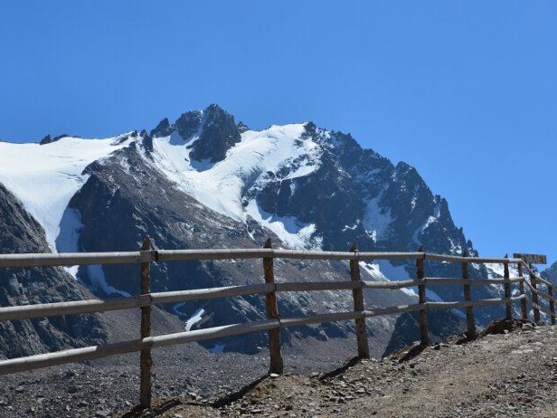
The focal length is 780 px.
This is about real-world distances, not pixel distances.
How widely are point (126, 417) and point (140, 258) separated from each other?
2154mm

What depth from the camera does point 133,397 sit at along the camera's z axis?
57.6 metres

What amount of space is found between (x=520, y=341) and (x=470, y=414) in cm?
678

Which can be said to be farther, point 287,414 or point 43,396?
point 43,396

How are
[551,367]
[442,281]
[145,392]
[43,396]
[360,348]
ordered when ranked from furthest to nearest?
[43,396] → [442,281] → [360,348] → [551,367] → [145,392]

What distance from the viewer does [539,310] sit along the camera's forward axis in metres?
24.5

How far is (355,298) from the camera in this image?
15759 millimetres

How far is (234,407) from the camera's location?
11369mm

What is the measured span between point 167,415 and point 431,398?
3.68 meters

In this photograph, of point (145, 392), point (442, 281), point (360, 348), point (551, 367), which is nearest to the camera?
point (145, 392)

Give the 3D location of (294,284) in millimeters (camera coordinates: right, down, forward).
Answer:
(293, 1401, 14384)

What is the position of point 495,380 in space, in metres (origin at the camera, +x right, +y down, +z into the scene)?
(3.34, 2.64, 11.96)

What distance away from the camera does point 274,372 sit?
1328 cm

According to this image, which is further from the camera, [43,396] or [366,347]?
[43,396]

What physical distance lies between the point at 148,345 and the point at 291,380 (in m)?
2.90

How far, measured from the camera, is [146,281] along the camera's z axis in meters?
11.1

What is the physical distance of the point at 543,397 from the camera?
10.7 metres

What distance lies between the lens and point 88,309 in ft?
33.7

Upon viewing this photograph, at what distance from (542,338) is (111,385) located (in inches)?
2072

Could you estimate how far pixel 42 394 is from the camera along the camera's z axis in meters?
64.8

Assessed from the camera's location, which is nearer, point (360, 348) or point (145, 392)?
point (145, 392)

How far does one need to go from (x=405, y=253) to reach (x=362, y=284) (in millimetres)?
3406

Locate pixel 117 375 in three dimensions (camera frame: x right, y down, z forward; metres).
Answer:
(-14.24, 14.74, 68.57)
